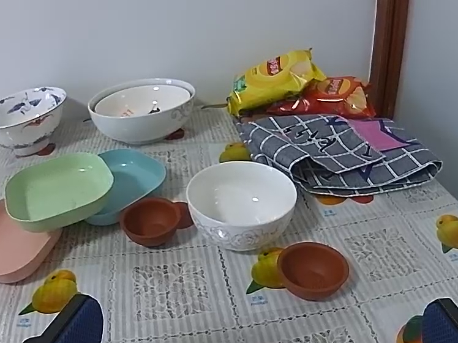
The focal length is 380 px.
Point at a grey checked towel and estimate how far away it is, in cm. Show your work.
Position in the image: (341, 154)
Opposite edges: (249, 151), (442, 161)
Apparent span = sqrt((442 - 249)^2 + (161 - 151)^2) = 193 px
Real span ≈ 28.6 cm
Distance from the camera = focal length * real span / apparent span = 380 * 28.6 / 193 = 56.3 cm
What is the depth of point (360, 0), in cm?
73.8
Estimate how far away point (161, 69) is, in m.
0.72
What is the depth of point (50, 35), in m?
0.61
